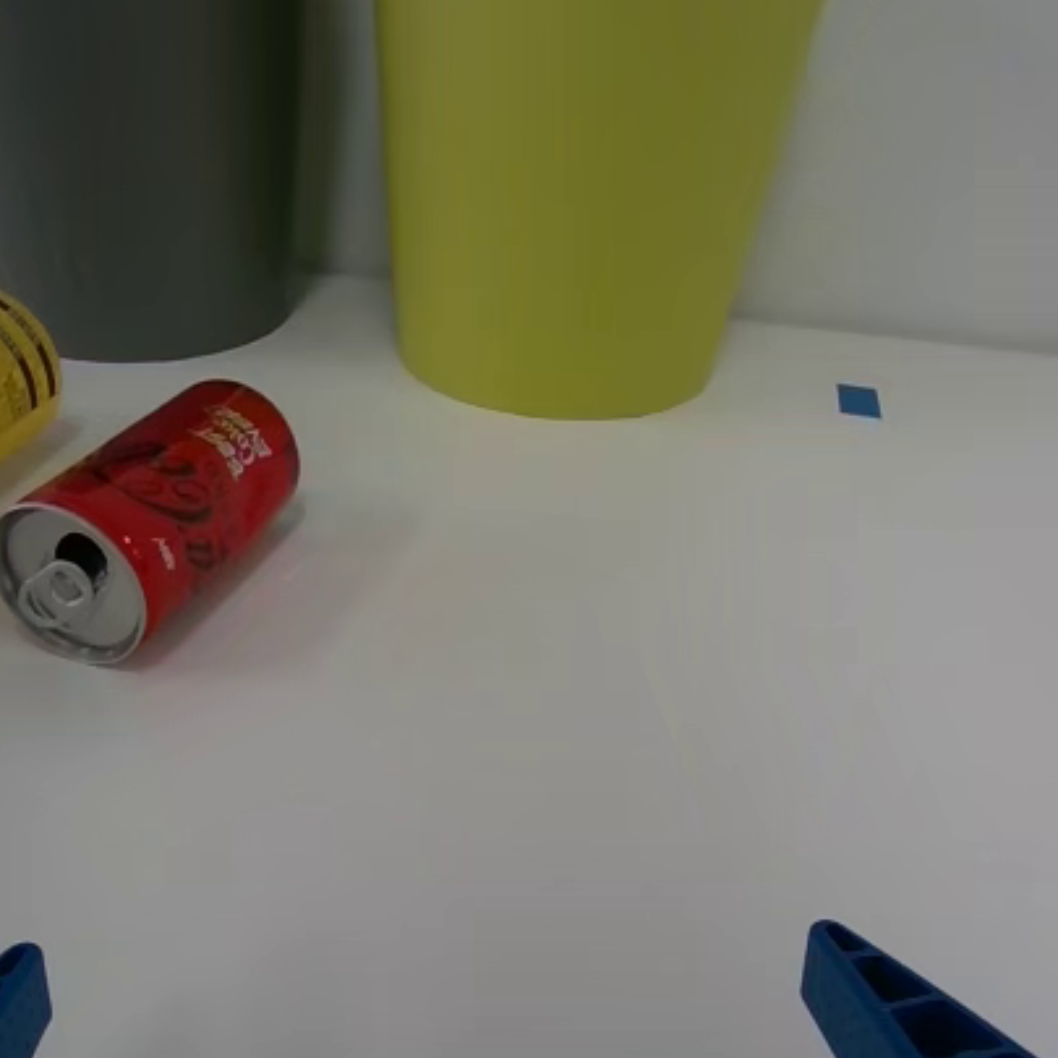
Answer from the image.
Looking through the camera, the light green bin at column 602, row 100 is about 0.37 m away.
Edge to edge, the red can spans 0.05 m.
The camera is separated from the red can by 0.29 m.
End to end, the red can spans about 0.11 m.
